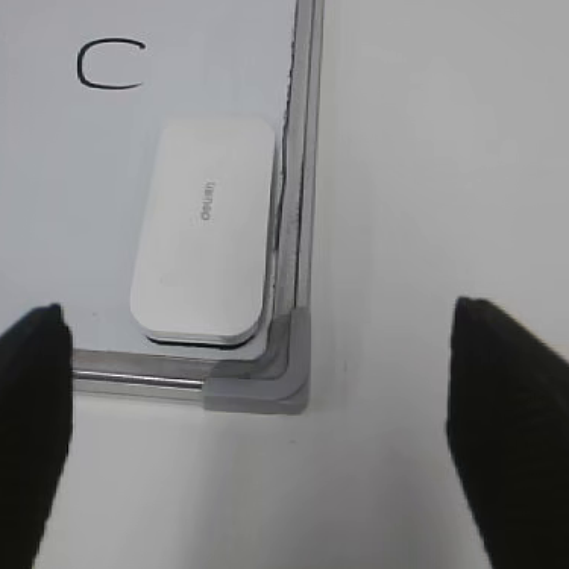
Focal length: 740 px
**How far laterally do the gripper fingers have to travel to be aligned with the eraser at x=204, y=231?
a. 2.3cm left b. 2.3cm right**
a.

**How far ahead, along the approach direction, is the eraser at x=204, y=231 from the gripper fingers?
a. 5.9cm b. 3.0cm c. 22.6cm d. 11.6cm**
c.

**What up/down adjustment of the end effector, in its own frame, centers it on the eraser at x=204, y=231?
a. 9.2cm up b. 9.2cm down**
b.

